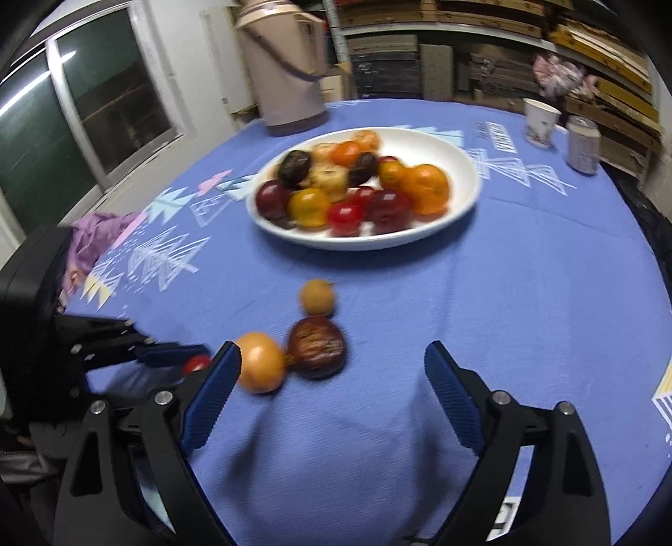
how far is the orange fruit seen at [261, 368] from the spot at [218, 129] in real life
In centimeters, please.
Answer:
163.9 centimeters
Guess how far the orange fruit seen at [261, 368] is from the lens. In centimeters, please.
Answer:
14.5 centimeters
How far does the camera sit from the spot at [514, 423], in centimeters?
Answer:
5.5 centimeters
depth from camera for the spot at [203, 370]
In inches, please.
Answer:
3.4 inches
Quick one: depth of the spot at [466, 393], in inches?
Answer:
2.9 inches
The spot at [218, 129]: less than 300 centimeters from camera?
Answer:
Yes
